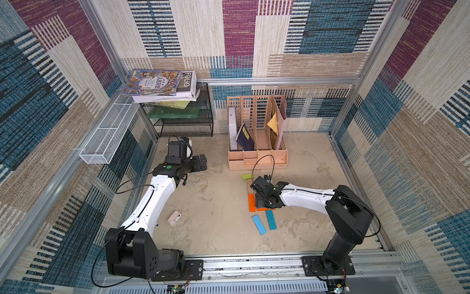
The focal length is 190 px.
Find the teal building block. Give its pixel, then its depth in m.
(269, 214), 0.897 m
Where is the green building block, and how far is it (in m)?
(245, 175), 1.034 m
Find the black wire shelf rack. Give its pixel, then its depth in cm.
(194, 117), 95.5 cm
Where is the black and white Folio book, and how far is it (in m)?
(187, 89), 0.810 m
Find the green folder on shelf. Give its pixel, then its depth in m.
(154, 112), 1.009 m
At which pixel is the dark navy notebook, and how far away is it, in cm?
(244, 138), 108.0 cm
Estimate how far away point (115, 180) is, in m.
0.868
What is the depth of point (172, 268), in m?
0.622
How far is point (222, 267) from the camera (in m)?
0.766
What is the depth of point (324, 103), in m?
1.101
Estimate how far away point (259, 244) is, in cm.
81.0
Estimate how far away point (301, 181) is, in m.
1.010
